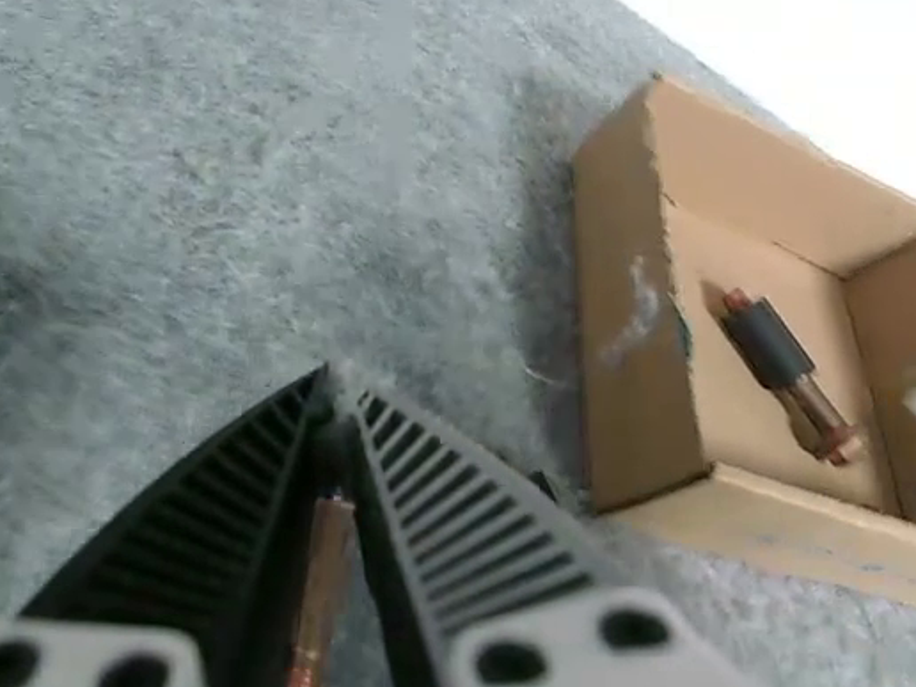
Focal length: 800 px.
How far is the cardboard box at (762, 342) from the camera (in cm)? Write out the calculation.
Real span ≈ 15.7 cm
Endpoints: (762, 125), (762, 565)
Span in the image = 565 − 125 = 440 px
Depth = focal length × real span ÷ span in the image = 800 × 15.7 ÷ 440 = 28.5 cm
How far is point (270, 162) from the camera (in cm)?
25.9
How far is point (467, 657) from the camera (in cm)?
7.2
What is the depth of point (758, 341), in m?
0.306
